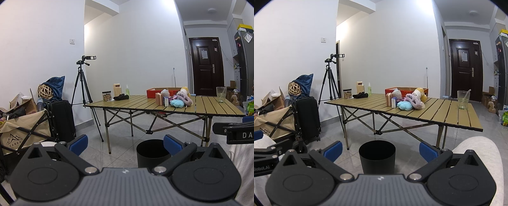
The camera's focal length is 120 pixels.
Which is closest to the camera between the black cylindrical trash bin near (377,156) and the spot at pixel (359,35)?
The black cylindrical trash bin near (377,156)
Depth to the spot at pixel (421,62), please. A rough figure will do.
Roughly 1.9 metres
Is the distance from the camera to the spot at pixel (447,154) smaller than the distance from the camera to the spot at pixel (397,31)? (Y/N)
Y
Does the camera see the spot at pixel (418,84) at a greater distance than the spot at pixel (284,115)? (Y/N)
Y
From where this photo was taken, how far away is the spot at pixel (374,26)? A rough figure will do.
Roughly 2.3 metres
